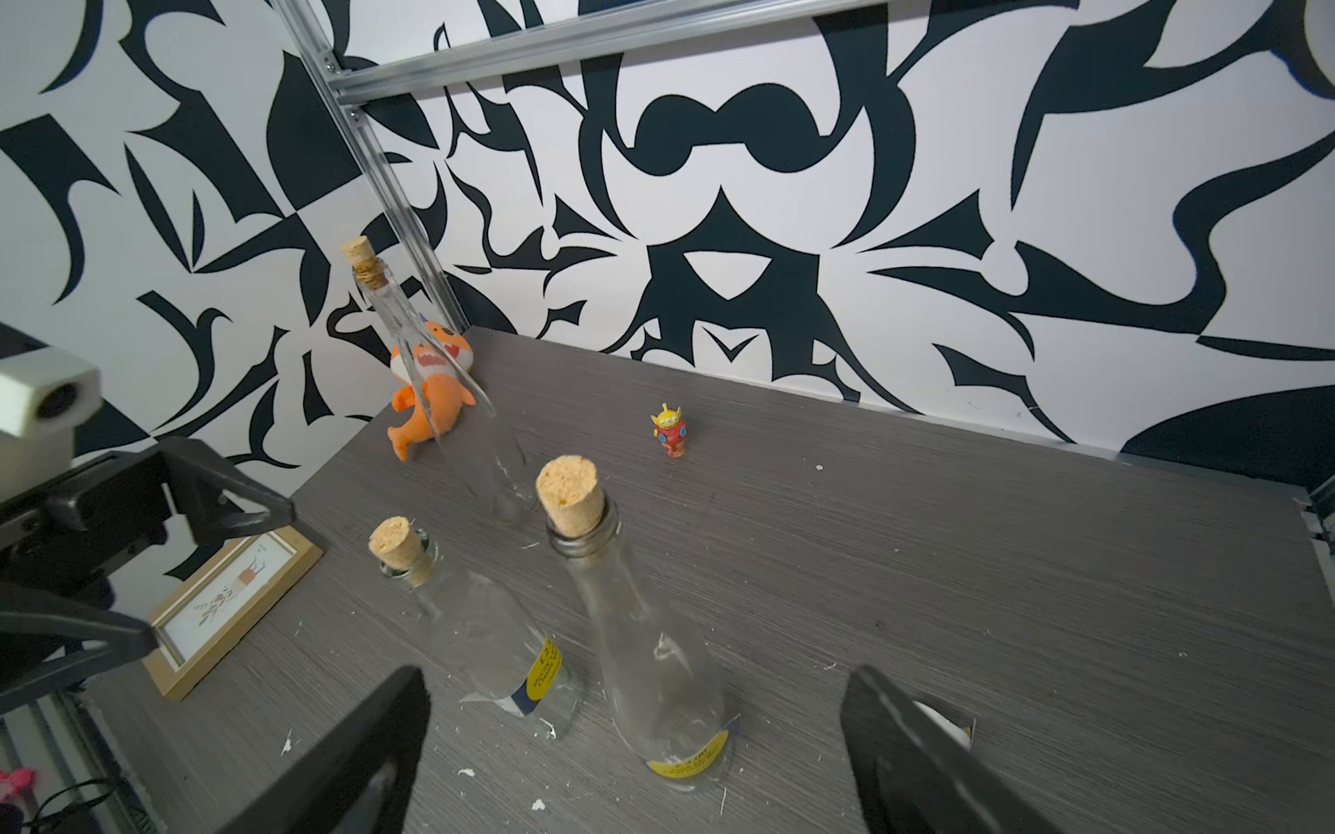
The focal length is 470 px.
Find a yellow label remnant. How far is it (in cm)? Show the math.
Location: (688, 764)
Endpoints: (658, 774), (725, 746)
Size in pixels = sqrt((725 - 658)**2 + (774 - 746)**2) = 73 px
Physical size ~ 4.6 cm
Distance = focal length * physical size / size in pixels = 470 * 4.6 / 73 = 29.6 cm
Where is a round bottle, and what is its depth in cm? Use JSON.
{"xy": [649, 648], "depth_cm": 22.3}
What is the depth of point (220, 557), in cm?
64.1
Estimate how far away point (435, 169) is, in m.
0.76
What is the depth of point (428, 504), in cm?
65.3
